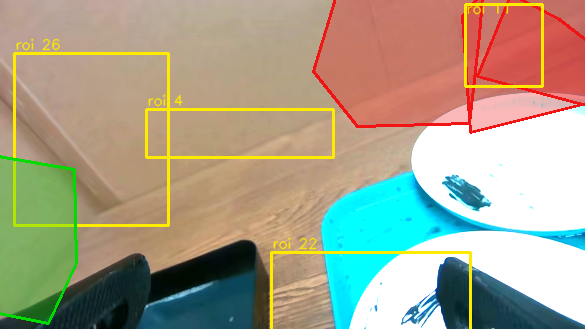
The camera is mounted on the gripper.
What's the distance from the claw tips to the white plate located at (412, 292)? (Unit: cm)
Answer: About 18.2 centimetres from the white plate located at (412, 292).
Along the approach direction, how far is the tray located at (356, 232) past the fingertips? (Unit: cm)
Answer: Something like 18.4 centimetres.
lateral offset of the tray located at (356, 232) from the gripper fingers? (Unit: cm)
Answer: My estimate is 6.7 centimetres right.
